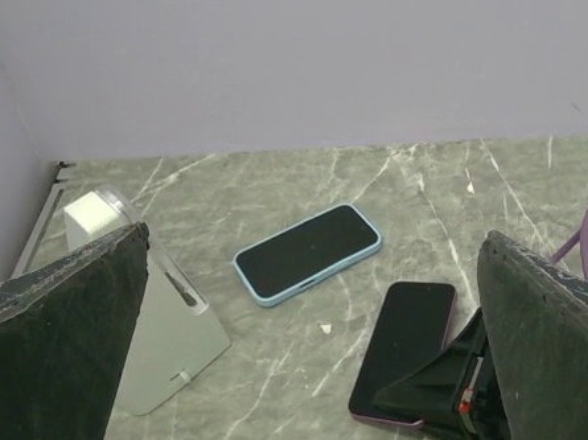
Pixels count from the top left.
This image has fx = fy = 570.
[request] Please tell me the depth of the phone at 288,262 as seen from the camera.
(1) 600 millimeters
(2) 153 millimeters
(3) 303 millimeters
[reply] (1) 600 millimeters
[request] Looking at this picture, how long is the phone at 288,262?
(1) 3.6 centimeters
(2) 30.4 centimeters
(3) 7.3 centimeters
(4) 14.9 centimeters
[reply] (4) 14.9 centimeters
